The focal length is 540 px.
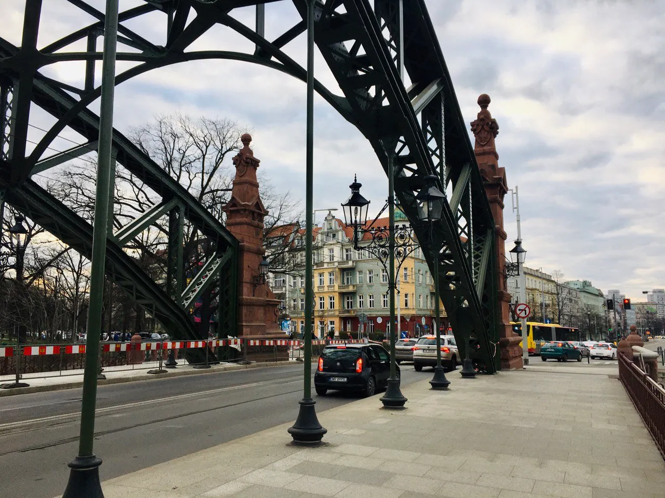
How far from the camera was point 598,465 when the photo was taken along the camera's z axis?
21.3 ft

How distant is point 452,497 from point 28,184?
14176mm

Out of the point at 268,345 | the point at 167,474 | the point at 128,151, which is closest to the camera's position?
the point at 167,474

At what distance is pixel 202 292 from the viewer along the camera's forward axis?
72.8ft

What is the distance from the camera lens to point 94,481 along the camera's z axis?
13.6 feet

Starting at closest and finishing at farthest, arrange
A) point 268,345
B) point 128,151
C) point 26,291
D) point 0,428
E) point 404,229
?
point 0,428
point 404,229
point 128,151
point 268,345
point 26,291

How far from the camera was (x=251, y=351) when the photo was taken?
2455 centimetres

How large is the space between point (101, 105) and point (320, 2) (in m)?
5.36

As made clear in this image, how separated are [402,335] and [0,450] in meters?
56.1

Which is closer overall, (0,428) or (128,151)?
(0,428)

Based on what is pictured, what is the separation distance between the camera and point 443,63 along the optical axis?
504 inches

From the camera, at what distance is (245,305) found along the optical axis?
79.5 ft

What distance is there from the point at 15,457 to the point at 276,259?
25833 mm

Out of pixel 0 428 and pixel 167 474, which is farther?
pixel 0 428

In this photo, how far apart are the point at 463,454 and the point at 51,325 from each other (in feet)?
115

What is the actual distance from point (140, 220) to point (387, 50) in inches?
499

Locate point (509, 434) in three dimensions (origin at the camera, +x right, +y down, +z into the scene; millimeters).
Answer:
(2734, 2878, 8336)

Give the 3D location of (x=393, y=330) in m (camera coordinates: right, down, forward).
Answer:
(1.23, 1.67, 10.98)

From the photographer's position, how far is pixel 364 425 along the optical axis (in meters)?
8.85

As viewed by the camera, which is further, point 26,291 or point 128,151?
point 26,291

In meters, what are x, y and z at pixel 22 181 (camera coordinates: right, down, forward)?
(-8.20, -1.78, 14.27)

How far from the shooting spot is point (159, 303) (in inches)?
794

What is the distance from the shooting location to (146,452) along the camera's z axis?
7469mm
